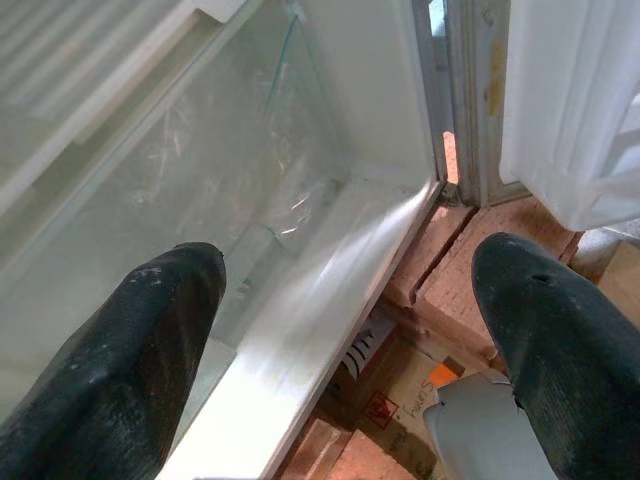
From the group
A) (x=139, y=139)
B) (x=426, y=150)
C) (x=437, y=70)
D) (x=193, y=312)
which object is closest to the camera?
(x=193, y=312)

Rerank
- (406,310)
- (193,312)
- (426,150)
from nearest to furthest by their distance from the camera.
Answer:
(193,312), (426,150), (406,310)

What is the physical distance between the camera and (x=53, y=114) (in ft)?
0.646

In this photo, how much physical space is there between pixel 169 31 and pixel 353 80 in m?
0.165

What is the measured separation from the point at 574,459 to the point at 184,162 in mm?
257

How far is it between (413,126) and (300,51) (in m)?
0.111

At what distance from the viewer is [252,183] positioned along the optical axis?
13.10 inches

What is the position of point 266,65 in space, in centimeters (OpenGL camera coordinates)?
(-4.0, 12.3, -28.9)

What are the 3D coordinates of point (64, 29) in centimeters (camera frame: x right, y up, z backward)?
(-13.6, 11.1, -21.5)

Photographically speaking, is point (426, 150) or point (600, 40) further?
point (426, 150)

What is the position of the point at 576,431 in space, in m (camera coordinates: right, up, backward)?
(0.041, -0.031, -0.065)

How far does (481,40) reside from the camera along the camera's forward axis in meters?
0.253

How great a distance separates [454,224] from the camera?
1.342ft

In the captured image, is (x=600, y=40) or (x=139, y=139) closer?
(x=600, y=40)

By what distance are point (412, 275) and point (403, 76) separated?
0.624 ft

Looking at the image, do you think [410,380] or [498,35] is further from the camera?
[410,380]

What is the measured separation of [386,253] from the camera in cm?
36.9

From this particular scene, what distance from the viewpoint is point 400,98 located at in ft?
1.067

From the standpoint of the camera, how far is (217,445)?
32.7 cm

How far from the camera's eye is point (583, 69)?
0.673 feet

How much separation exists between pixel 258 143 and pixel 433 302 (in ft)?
0.723

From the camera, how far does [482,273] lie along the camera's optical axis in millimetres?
93

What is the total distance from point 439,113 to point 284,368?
0.245 meters
